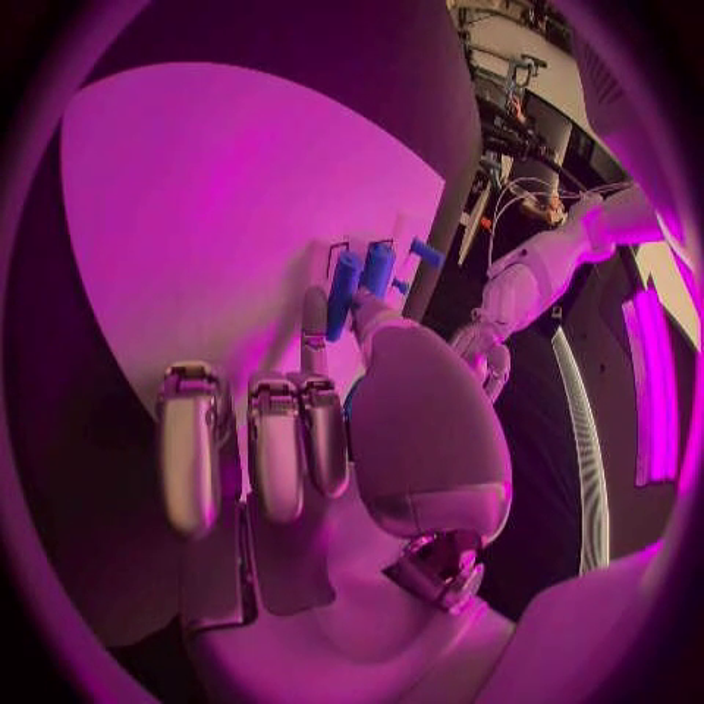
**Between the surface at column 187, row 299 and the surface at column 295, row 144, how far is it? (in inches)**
2.9in

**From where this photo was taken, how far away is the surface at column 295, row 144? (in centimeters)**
7.0cm

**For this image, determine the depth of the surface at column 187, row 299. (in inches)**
2.6in

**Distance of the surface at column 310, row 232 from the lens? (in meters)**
0.105m

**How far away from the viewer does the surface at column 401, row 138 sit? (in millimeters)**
122mm

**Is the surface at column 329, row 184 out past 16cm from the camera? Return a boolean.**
false

